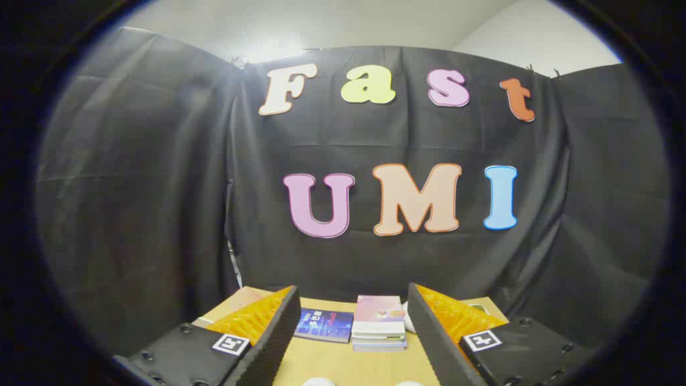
> I need the actual distance from the surface at (507, 93) to the surface at (428, 222), not the on-screen one. [cm]
~87.6 centimetres
> Estimate the distance between the camera and the surface at (380, 317). [cm]
~57.8 centimetres
> what depth is the surface at (428, 222) at
[cm]
~84.2 centimetres
> Which one is closer to the lens, the surface at (174, 194) or the surface at (200, 235), in this image?
the surface at (174, 194)
